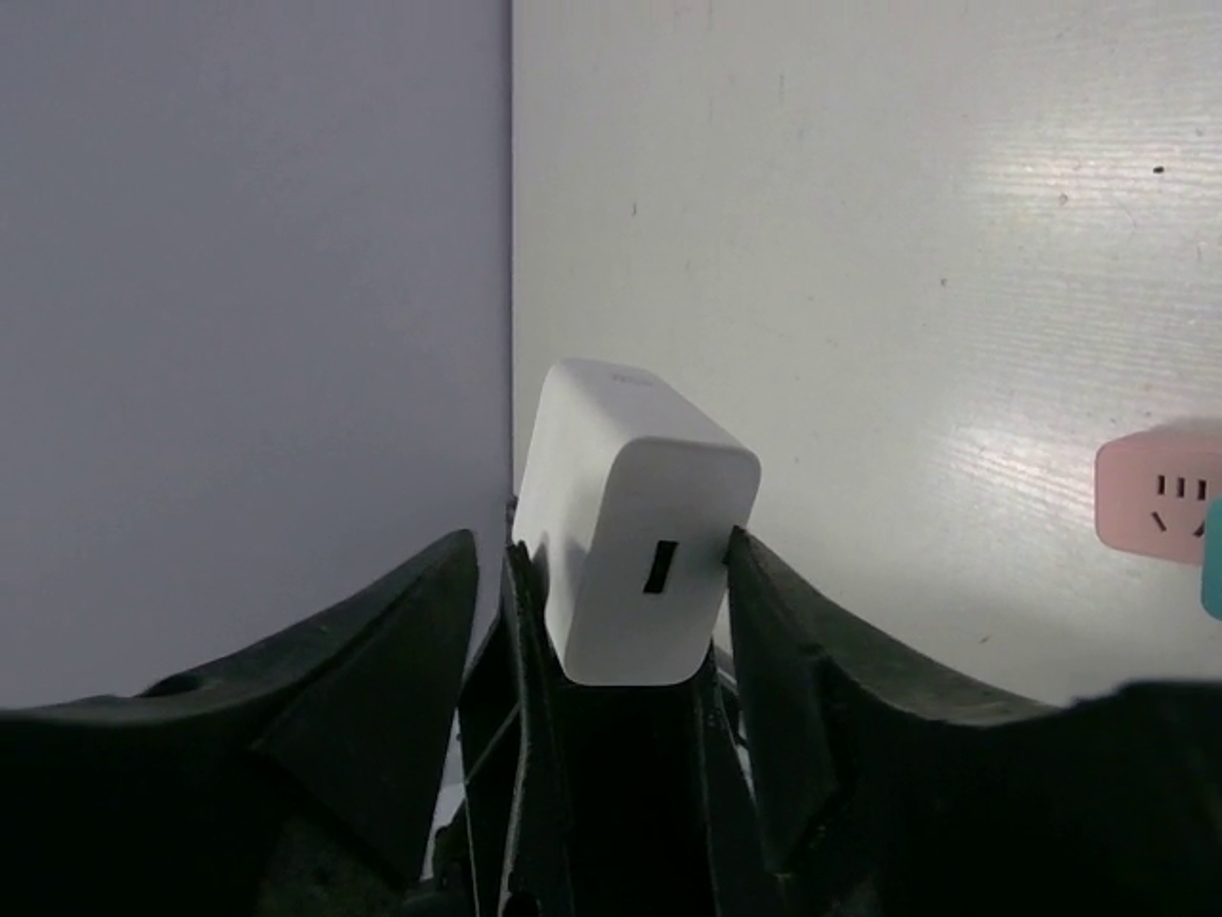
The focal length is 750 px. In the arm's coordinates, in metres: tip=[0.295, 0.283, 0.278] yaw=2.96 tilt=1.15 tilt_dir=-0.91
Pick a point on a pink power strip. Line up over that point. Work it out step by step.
Pink power strip: pixel (1159, 493)
Going straight down, the gripper lands at: (599, 548)
Offset right in the image ≈ -0.002 m
Offset up in the image ≈ -0.024 m (measured in the arm's xy plane; from this camera angle, the point appears above the landing spot)
Image right, in the arm's axes = (cos(yaw), sin(yaw)) = (cos(2.96), sin(2.96)) = (-0.984, 0.181)
Image up, in the arm's axes = (-sin(yaw), cos(yaw)) = (-0.181, -0.984)
Move = offset right × image right + offset up × image up = -0.002 × (-0.984, 0.181) + (-0.024) × (-0.181, -0.984) = (0.006, 0.023) m
New position = tip + move = (0.295, 0.283) + (0.006, 0.023) = (0.301, 0.306) m
Length of the move = √(0.006² + 0.023²) = 0.024 m
Lined up before moving (within 0.02 m)? 0.024 ≥ 0.02, so no
